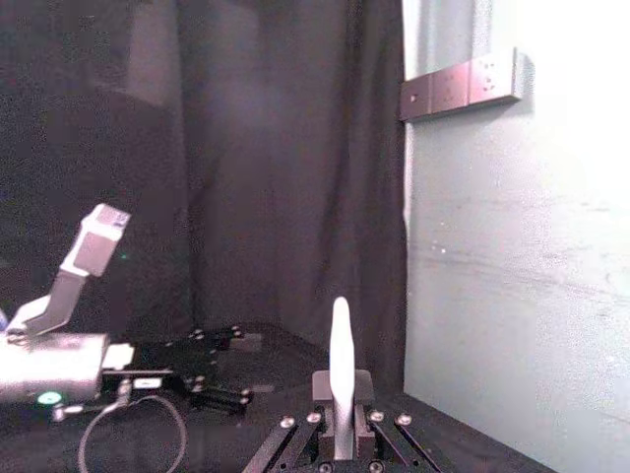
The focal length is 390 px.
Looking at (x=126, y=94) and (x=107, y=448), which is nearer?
(x=107, y=448)

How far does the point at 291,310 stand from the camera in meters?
0.889

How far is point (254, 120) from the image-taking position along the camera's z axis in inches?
31.42

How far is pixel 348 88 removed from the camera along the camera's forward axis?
0.856 metres

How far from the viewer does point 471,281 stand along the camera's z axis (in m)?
0.787

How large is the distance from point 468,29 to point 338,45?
263mm

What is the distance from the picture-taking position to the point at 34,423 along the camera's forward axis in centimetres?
46.8

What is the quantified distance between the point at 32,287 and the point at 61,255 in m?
0.071

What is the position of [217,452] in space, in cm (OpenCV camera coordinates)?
(-10.6, 23.5, 41.9)

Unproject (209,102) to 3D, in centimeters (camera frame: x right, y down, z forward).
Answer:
(-20.6, -26.2, 75.5)

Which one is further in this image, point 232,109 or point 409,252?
point 409,252

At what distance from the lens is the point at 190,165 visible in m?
0.759

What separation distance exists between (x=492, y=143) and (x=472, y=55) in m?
0.180

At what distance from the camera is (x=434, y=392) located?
0.864 metres

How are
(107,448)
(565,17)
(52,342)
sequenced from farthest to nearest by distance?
(565,17), (107,448), (52,342)

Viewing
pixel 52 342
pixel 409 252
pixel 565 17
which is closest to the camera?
pixel 52 342

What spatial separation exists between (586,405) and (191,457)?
616 millimetres

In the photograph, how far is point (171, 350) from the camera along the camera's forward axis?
37.7cm

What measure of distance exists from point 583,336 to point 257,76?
0.757 m

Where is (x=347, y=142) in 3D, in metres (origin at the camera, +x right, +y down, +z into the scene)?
(0.075, -0.213, 0.870)

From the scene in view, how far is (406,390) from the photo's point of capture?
3.045ft

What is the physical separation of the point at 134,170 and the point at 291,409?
50.7 centimetres

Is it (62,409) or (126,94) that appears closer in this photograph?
(62,409)
